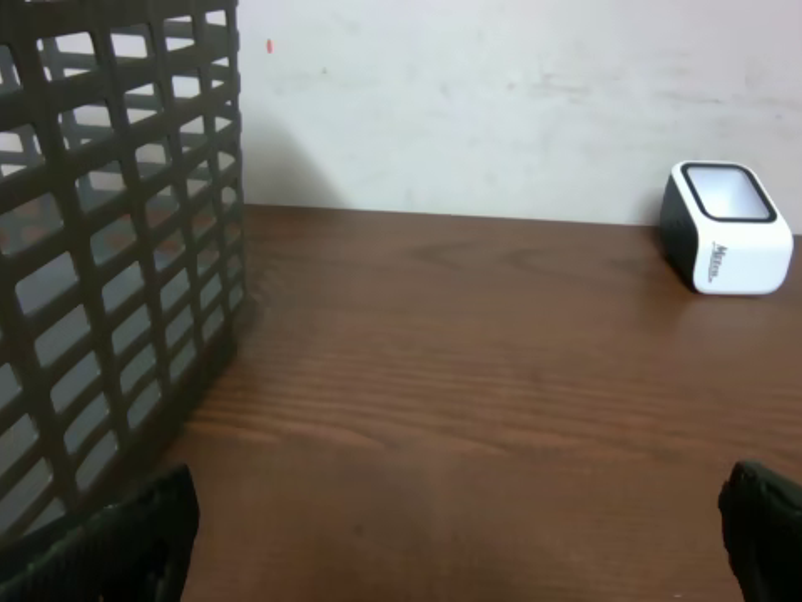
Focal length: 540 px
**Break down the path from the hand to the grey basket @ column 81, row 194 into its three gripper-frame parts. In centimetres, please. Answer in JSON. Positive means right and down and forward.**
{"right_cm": -14.6, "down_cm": -1.7, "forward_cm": 13.6}

